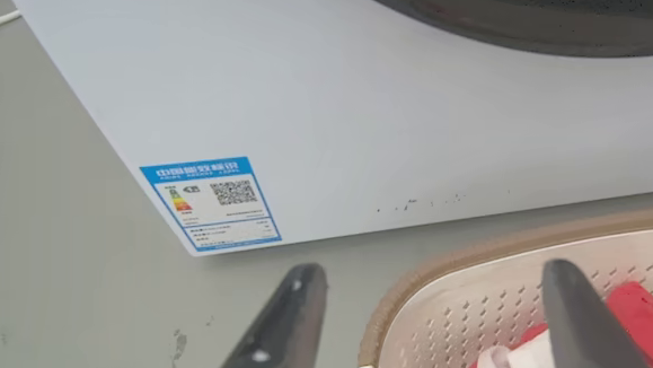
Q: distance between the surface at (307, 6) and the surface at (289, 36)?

2.2 cm

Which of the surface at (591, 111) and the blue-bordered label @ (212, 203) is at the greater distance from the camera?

The blue-bordered label @ (212, 203)

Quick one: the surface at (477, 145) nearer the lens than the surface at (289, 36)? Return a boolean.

False

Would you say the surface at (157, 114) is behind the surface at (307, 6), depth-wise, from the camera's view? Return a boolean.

True

